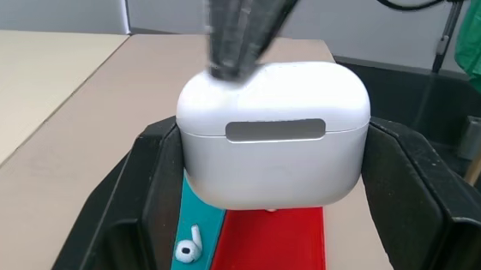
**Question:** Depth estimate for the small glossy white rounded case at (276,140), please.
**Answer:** 8.5 cm

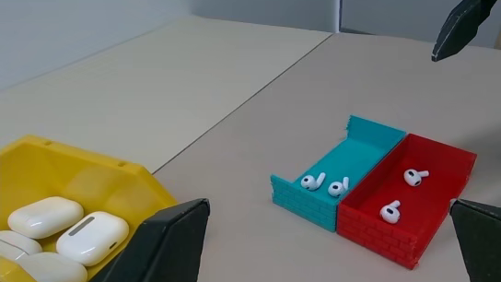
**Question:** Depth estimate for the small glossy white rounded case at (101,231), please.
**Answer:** 28.7 cm

